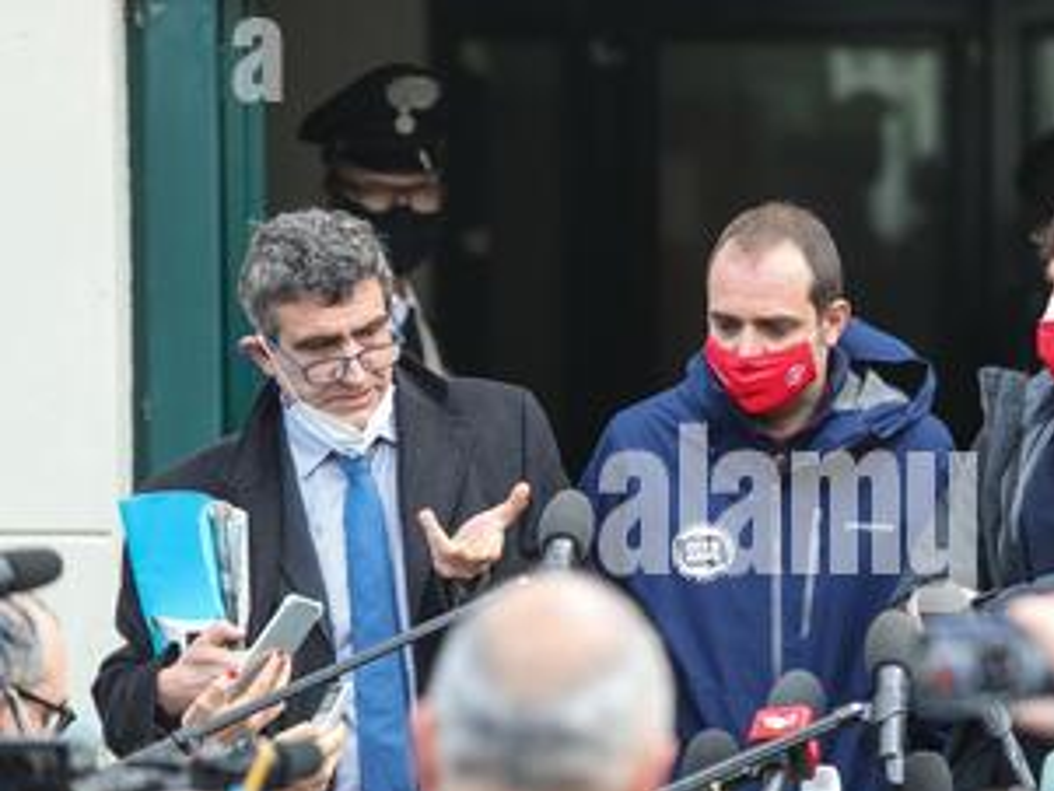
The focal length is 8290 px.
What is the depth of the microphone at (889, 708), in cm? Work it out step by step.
Edge pixels: (905, 611), (887, 780)
Real size parallel to the image plane ≈ 24.1 cm
Apparent size = sqrt((905 - 887)^2 + (780 - 611)^2) = 170 px
Distance = focal length * real size / apparent size = 8290 * 24.1 / 170 = 1175.2 cm
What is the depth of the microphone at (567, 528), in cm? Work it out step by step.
Edge pixels: (567, 488), (566, 568)
Real size parallel to the image plane ≈ 11.6 cm
Apparent size = sqrt((567 - 566)^2 + (568 - 488)^2) = 80 px
Distance = focal length * real size / apparent size = 8290 * 11.6 / 80 = 1202.0 cm
